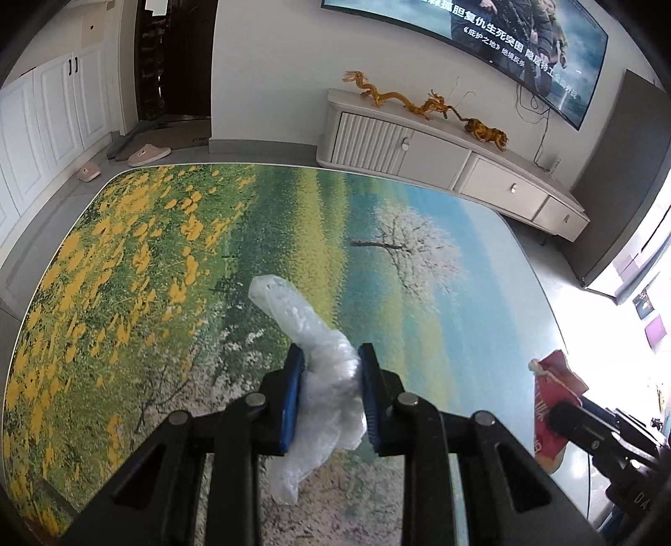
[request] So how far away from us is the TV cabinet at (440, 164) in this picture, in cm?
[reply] ~96.0 cm
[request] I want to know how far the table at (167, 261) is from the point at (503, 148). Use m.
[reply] ~1.440 m
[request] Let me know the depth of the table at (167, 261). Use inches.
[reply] ~7.1 in
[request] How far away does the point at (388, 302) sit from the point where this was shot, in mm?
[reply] ~194 mm
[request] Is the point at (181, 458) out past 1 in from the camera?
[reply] yes
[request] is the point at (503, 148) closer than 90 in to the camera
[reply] yes
